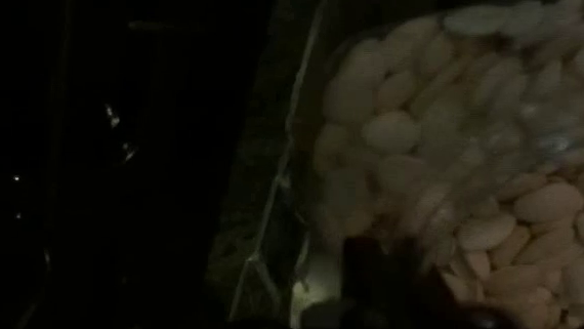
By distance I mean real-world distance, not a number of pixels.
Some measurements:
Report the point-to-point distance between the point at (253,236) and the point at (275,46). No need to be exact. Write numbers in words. Thirteen centimetres.
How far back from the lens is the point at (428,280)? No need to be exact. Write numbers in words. Fifteen centimetres.
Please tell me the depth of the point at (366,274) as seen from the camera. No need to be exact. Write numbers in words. Fifteen centimetres.
